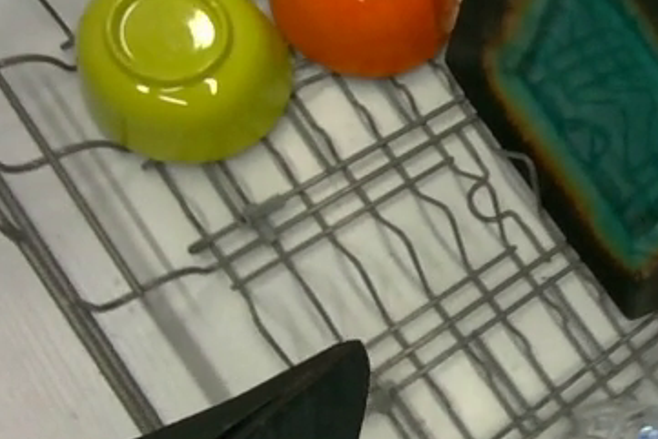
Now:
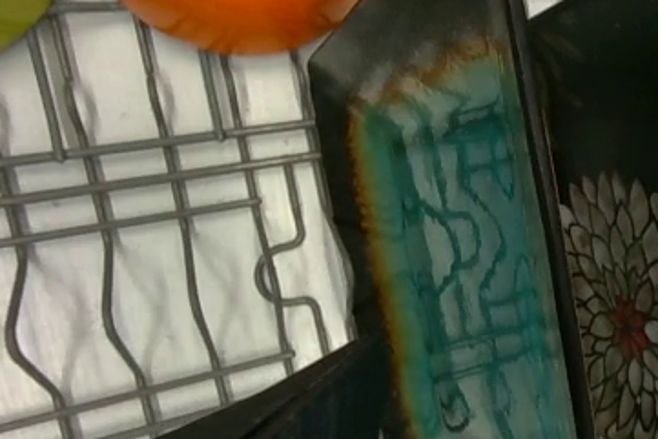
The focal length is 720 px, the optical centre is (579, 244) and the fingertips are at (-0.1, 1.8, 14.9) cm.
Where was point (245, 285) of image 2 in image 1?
[465, 216]
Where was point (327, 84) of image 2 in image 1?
[462, 59]
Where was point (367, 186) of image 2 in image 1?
[516, 113]
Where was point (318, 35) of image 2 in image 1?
[442, 44]
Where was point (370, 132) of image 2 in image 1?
[504, 76]
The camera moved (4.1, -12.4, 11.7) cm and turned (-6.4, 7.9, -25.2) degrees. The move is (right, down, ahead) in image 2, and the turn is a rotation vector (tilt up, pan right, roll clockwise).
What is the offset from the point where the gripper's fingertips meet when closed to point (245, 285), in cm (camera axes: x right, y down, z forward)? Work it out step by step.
In image 1: (465, 216)
Lens distortion: small
Without the rotation = (465, 216) rotated by (6.4, -7.9, 25.2) degrees = (403, 65)
Disparity in y = 65 - 285 = -220 px
Pixels from centre = 65 - 244 = -179 px
Depth = (focal length * move down - pixels from centre * move ahead) / disparity = (720 * (-12.4) - (-179) * 11.7) / (-220) = (-8928 - (-2094.3)) / (-220) = -6833.7 / (-220) = 31.1 cm
Right of the camera: about -14.6 cm
Down from the camera: about 1.8 cm
Offset = (right, down, depth) - fingertips = (-14.6, 1.8, 31.1) - (-0.1, 1.8, 14.9) = (-14.5, 0.0, 16.2) cm
Between the fingers? no
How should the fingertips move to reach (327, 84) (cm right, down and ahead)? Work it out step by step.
In image 1: (462, 59)
Lens distortion: small
Without the rotation = (462, 59) rotated by (6.4, -7.9, 25.2) degrees = (469, -90)
Disparity in y = -90 - 84 = -174 px
Pixels from centre = -90 - 244 = -334 px
Depth = (focal length * move down - pixels from centre * move ahead) / disparity = (720 * (-12.4) - (-334) * 11.7) / (-174) = (-8928 - (-3907.8)) / (-174) = -5020.2 / (-174) = 28.9 cm
Right of the camera = (x - centre x) * depth / focal length = (327 - 579) * 28.9 / 720 = -10.1 cm
Down from the camera = (y - centre y) * depth / focal length = (84 - 244) * 28.9 / 720 = -6.4 cm
Offset = (right, down, depth) - fingertips = (-10.1, -6.4, 28.9) - (-0.1, 1.8, 14.9) = (-10.0, -8.2, 14.0) cm
Between the fingers? no
